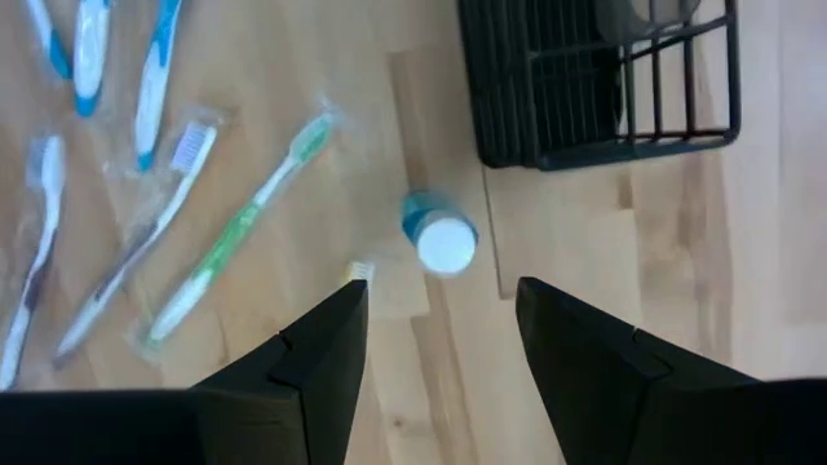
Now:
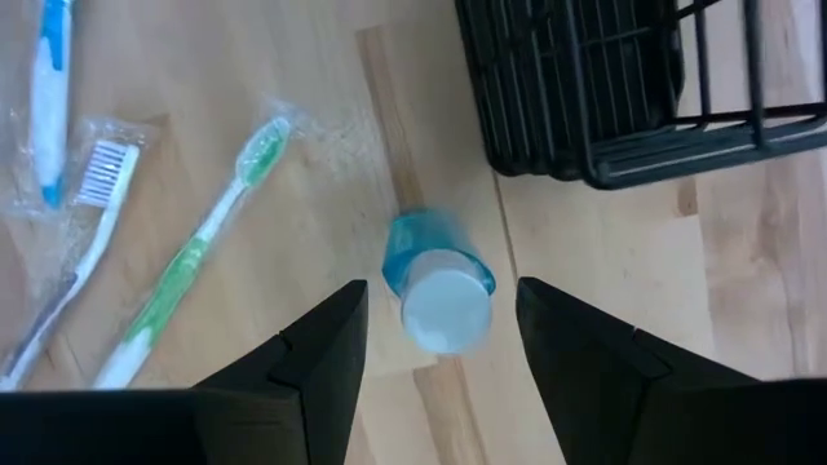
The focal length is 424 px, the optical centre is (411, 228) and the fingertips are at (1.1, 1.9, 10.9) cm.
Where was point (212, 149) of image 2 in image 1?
[272, 133]
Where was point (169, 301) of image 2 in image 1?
[227, 250]
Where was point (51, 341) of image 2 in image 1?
[130, 276]
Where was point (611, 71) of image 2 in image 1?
[572, 99]
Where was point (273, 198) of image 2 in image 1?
[315, 174]
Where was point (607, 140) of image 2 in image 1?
[567, 147]
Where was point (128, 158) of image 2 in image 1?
[208, 136]
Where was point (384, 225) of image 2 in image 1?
[398, 201]
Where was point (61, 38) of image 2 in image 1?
[168, 41]
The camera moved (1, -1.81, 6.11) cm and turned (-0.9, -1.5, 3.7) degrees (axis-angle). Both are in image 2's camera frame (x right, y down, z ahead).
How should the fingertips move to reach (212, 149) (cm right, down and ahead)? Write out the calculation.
Match in image 1: (272, 133)
Lens distortion: small
Corrected for the turn = (272, 133) rotated by (0.9, 1.5, -3.7) degrees = (278, 136)
Disparity in x = 278 - 212 = 66 px
Pixels from centre = 278 - 411 = -133 px
Depth = (focal length · move right - pixels from centre · move ahead) / disparity = (424 · 1 - (-133) · 6.11) / 66 = (424 - (-812.63)) / 66 = 1236.63 / 66 = 18.7 cm
Right of the camera = (x - centre x) · depth / focal length = (212 - 411) · 18.7 / 424 = -8.8 cm
Down from the camera = (y - centre y) · depth / focal length = (149 - 228) · 18.7 / 424 = -3.5 cm
Offset = (right, down, depth) - fingertips = (-8.8, -3.5, 18.7) - (1.1, 1.9, 10.9) = (-9.9, -5.4, 7.8) cm
Between the fingers? no
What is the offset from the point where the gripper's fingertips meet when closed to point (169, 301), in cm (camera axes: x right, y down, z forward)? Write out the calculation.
Match in image 1: (227, 250)
Lens distortion: small
Corrected for the turn = (227, 250) rotated by (0.9, 1.5, -3.7) degrees = (242, 254)
Disparity in x = 242 - 169 = 73 px
Pixels from centre = 242 - 411 = -169 px
Depth = (focal length · move right - pixels from centre · move ahead) / disparity = (424 · 1 - (-169) · 6.11) / 73 = (424 - (-1032.59)) / 73 = 1456.59 / 73 = 20.0 cm
Right of the camera = (x - centre x) · depth / focal length = (169 - 411) · 20.0 / 424 = -11.4 cm
Down from the camera = (y - centre y) · depth / focal length = (301 - 228) · 20.0 / 424 = 3.4 cm
Offset = (right, down, depth) - fingertips = (-11.4, 3.4, 20.0) - (1.1, 1.9, 10.9) = (-12.5, 1.5, 9.1) cm
Between the fingers? no
